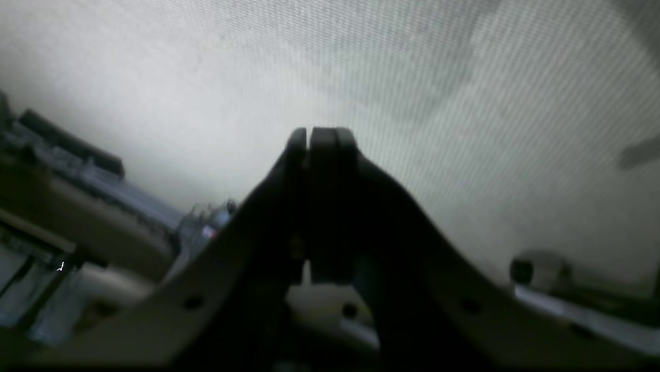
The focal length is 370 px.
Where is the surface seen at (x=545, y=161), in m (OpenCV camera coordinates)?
(0.444, -0.051, 0.762)

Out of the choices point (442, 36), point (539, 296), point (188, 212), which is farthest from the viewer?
point (188, 212)

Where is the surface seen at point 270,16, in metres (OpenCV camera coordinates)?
(-0.113, -0.324, 0.686)

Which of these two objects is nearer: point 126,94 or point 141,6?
point 141,6

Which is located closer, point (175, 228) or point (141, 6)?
point (141, 6)

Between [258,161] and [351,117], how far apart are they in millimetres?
391

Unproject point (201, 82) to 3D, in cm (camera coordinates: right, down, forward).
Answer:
(-32.0, -26.1, 90.7)

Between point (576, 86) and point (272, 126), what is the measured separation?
2.169ft

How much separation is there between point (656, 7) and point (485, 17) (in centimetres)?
21.8

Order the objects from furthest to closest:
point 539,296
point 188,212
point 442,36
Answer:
point 188,212
point 539,296
point 442,36

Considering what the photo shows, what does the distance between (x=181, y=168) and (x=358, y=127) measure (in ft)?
2.453

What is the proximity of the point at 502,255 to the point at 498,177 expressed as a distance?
1.072ft

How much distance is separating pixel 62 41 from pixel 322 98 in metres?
0.728

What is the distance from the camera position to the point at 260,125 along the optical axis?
3.193 feet

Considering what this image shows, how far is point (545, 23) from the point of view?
0.547m

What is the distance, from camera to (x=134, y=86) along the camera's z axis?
3.321 ft

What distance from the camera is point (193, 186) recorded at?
54.02 inches

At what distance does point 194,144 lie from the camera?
116.0cm

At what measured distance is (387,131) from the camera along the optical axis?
0.839m

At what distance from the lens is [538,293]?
1076 mm

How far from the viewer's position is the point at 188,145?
3.836 feet

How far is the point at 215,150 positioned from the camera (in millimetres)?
1140
